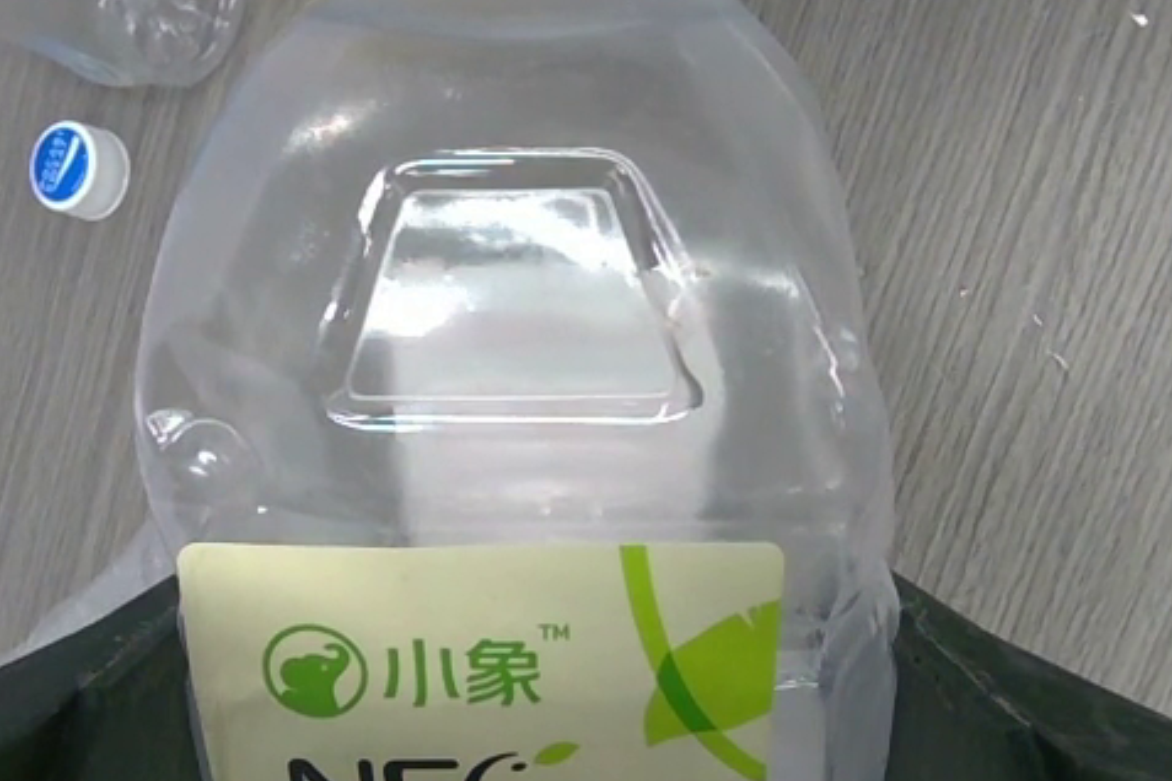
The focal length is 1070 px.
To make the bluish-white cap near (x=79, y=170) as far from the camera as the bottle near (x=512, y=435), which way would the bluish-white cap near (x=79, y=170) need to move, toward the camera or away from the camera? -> toward the camera
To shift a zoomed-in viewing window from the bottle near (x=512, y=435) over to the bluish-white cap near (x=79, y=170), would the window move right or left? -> left
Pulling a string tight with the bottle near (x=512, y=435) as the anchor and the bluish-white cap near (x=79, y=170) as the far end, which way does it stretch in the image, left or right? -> left
